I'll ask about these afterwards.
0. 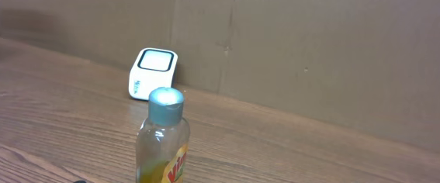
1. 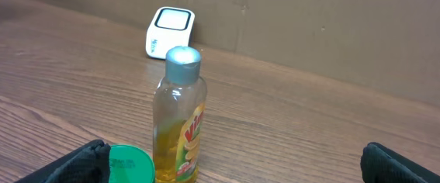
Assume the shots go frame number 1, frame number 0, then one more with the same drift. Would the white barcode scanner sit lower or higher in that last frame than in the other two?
lower

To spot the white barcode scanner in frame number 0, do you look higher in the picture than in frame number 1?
no

